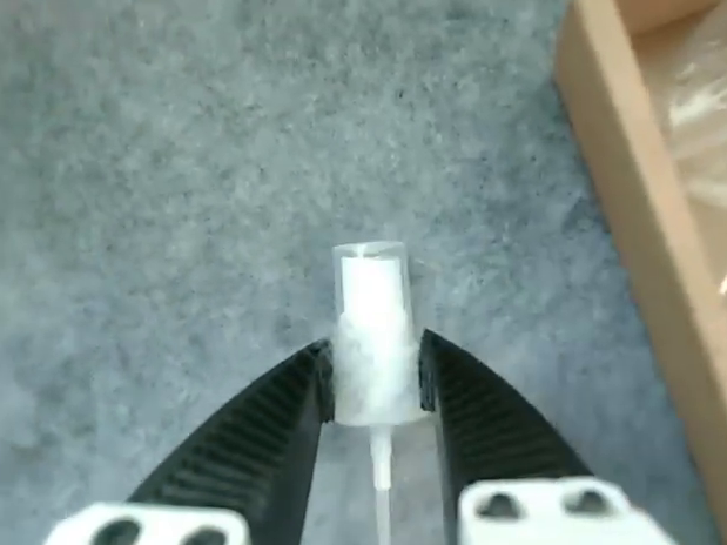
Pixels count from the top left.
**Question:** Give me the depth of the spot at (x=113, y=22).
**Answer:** 14 cm

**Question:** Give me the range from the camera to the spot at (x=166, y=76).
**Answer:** 14 cm

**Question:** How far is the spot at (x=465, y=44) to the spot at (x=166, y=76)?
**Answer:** 8 cm

